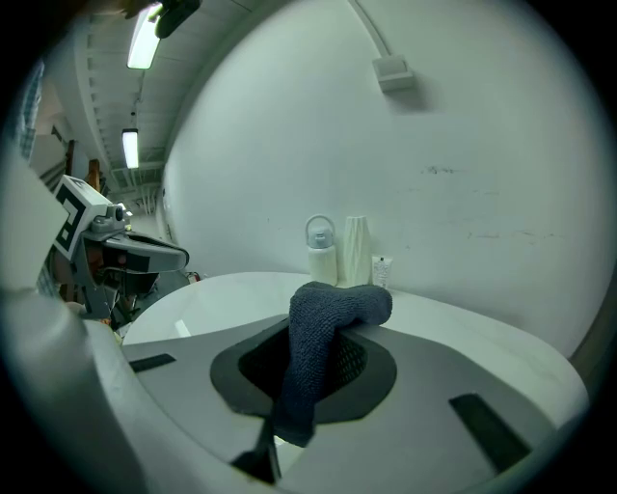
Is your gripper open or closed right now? It looks closed around the dark blue fabric, though the fabric hides part of the tips.
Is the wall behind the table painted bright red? No, the wall behind the table is white.
distance camera the cloth at 329,323 7.2 cm
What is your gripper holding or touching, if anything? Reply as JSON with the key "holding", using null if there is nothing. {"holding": "dark blue towel-like cloth"}
Give an estimate of the distance between the cloth at 329,323 and the spot at 191,322. 46.0 cm
